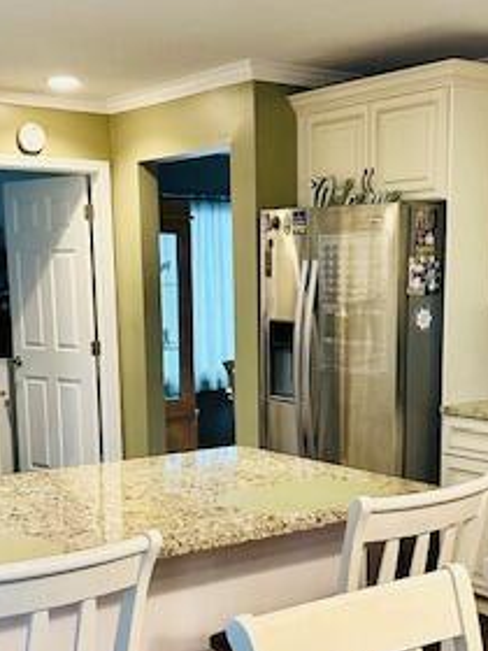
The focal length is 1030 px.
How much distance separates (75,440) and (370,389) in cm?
244

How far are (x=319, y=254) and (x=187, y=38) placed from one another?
41.9 inches

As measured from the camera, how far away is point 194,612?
7.97 feet

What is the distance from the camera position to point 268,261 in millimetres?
4901

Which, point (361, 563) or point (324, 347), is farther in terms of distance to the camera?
point (324, 347)

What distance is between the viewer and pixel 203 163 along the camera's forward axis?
7300 millimetres

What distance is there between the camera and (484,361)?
177 inches

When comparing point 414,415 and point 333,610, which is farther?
point 414,415

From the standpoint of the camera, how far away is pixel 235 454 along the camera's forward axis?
3.18 m

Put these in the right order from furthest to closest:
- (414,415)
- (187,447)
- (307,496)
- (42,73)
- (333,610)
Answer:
(187,447), (42,73), (414,415), (307,496), (333,610)

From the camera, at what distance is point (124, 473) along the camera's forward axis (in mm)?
2894

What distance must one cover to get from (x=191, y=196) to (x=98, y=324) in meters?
1.55

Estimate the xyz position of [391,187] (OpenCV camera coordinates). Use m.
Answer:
(0.65, -0.60, 4.60)

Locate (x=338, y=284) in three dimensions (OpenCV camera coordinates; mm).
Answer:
(412, -172, 4510)

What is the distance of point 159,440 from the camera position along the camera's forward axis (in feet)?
20.0

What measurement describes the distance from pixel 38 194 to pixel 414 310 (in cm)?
297

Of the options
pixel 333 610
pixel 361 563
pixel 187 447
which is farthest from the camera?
pixel 187 447

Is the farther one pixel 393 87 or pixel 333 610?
pixel 393 87

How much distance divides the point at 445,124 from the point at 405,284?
68 centimetres

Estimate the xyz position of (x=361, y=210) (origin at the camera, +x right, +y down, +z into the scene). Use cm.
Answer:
(50, -48, 440)

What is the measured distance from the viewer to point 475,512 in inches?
84.9

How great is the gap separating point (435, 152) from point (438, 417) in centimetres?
112

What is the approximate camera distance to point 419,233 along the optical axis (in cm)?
432
